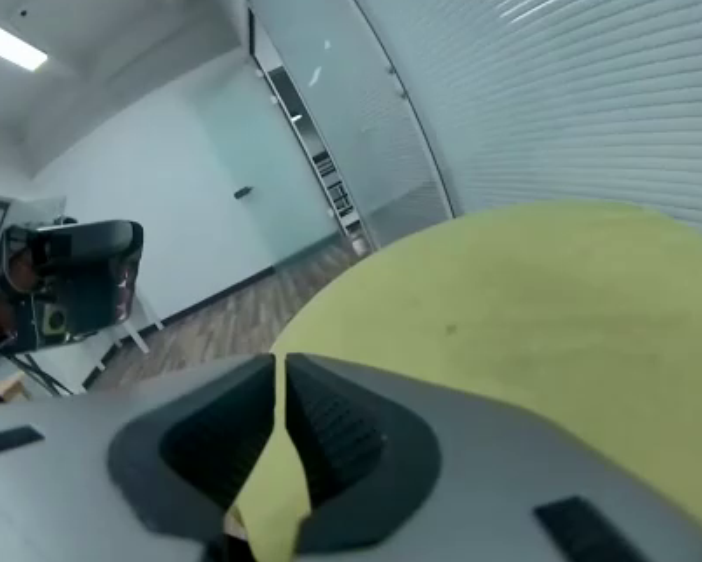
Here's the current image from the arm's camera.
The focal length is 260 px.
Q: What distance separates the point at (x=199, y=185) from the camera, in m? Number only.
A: 2.238
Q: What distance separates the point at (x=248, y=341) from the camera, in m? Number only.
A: 1.832
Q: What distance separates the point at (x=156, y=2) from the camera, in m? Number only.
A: 1.283
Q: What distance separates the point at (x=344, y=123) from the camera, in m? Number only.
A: 1.322
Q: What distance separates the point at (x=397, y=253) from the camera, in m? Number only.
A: 0.687
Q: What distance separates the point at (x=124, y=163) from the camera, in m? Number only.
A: 1.858
